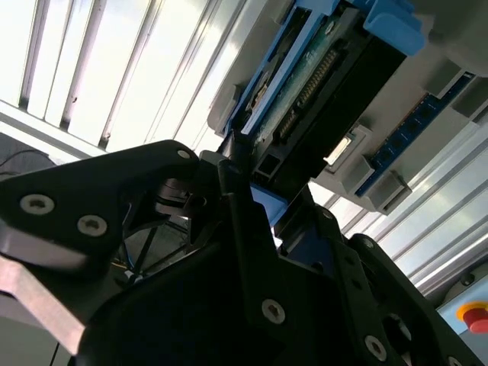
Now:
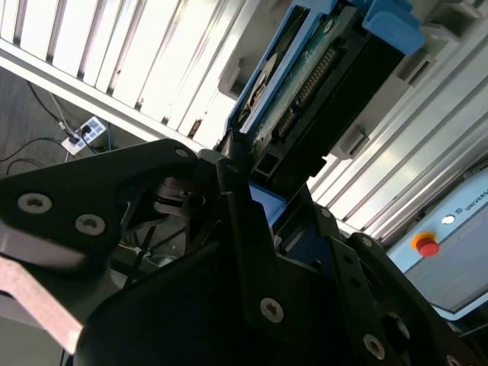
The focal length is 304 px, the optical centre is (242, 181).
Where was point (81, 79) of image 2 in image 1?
[24, 110]
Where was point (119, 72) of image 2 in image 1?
[75, 99]
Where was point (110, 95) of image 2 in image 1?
[66, 130]
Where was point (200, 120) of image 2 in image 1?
hidden
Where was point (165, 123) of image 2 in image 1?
hidden
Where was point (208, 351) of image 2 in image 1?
on the gripper
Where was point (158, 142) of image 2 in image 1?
on the gripper
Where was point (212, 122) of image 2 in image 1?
hidden
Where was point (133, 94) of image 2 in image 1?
[95, 129]
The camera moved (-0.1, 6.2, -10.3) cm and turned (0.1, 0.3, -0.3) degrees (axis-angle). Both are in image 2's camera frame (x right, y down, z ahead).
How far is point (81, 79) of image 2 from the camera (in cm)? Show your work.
In image 1: (24, 110)
Lens distortion: small
Corrected for the turn = (24, 110) rotated by (-0.1, -0.3, 0.3) degrees = (22, 109)
Disparity in x = 22 − 81 = -59 px
Pixels from centre = 22 − 242 = -220 px
Depth = (focal length × move right − pixels from centre × move ahead) ÷ disparity = (304 × (-0.1) − (-220) × (-10.3)) ÷ (-59) = (-30.4 − 2266) ÷ (-59) = -2296.4 ÷ (-59) = 38.9 cm
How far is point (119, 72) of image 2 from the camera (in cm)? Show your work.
In image 1: (75, 99)
Lens distortion: small
Corrected for the turn = (75, 99) rotated by (-0.1, -0.3, 0.3) degrees = (73, 98)
Disparity in x = 73 − 119 = -46 px
Pixels from centre = 73 − 242 = -169 px
Depth = (focal length × move right − pixels from centre × move ahead) ÷ disparity = (304 × (-0.1) − (-169) × (-10.3)) ÷ (-46) = (-30.4 − 1740.7) ÷ (-46) = -1771.1 ÷ (-46) = 38.5 cm
